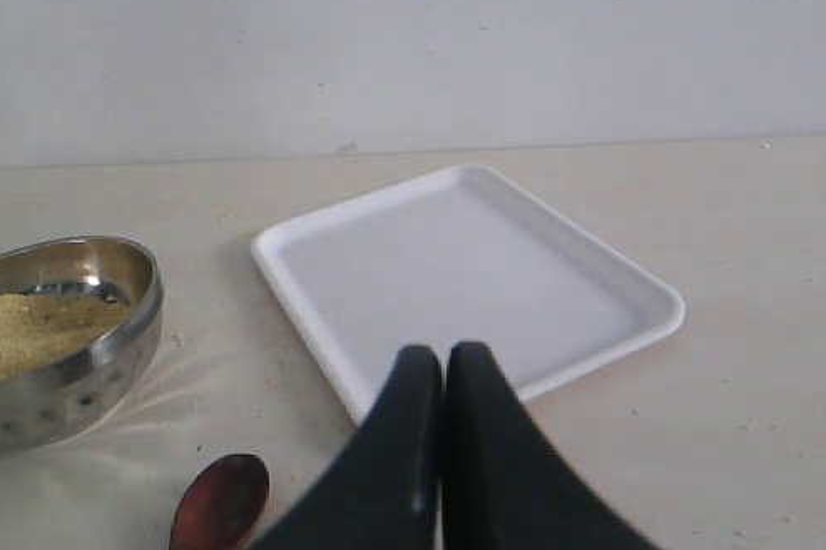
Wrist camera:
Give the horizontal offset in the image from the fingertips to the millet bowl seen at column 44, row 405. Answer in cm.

left 19.1 cm

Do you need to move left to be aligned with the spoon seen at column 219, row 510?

yes

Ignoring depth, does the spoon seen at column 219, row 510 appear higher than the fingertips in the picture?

no

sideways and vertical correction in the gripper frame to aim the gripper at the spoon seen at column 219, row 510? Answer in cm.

left 10.0 cm / down 19.7 cm

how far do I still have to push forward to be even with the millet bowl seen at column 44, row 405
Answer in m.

0.238 m

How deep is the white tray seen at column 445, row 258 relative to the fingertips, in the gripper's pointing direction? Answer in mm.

398 mm

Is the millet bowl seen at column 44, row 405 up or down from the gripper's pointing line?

down

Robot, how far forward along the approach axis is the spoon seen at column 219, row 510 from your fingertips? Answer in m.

0.198 m

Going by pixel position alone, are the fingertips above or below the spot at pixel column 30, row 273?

below

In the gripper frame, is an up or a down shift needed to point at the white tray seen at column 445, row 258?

down

